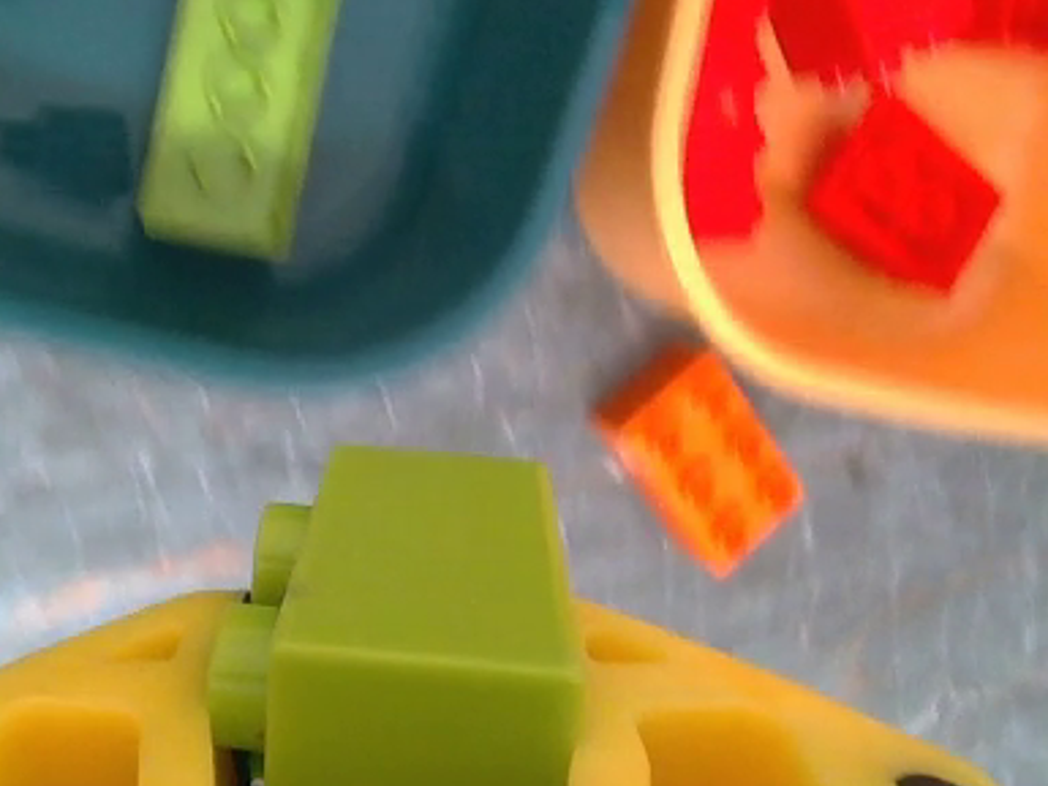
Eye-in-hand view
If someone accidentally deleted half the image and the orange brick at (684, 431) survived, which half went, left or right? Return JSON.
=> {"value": "left"}
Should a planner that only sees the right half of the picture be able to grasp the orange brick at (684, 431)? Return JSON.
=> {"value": "yes"}
